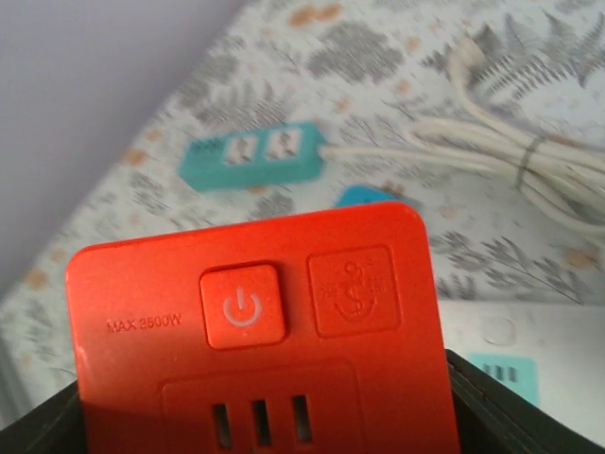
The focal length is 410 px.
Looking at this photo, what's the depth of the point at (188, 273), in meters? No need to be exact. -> Its depth is about 0.06 meters.
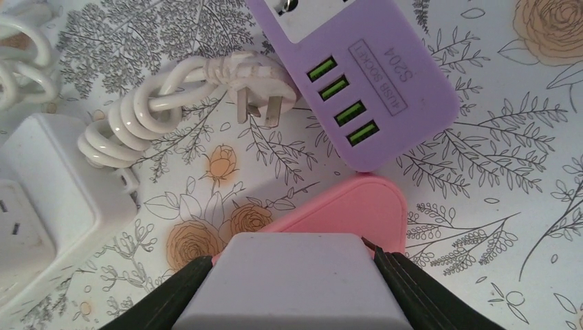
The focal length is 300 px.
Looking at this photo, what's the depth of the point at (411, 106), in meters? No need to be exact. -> Its depth is about 0.11 meters.
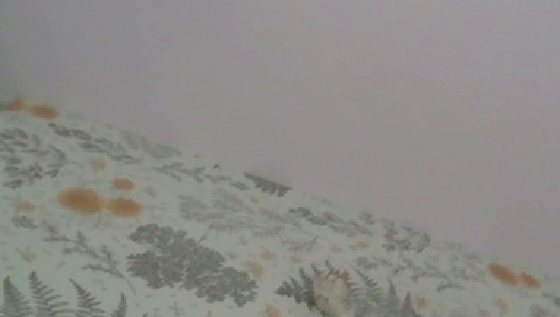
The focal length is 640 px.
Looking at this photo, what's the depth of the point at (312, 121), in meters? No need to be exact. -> Its depth is about 0.72 meters.
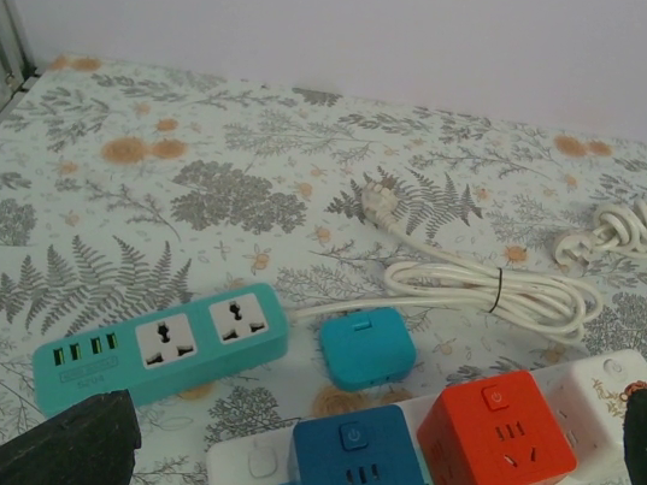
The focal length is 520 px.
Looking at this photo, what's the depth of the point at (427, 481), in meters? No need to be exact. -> Its depth is about 0.31 meters.
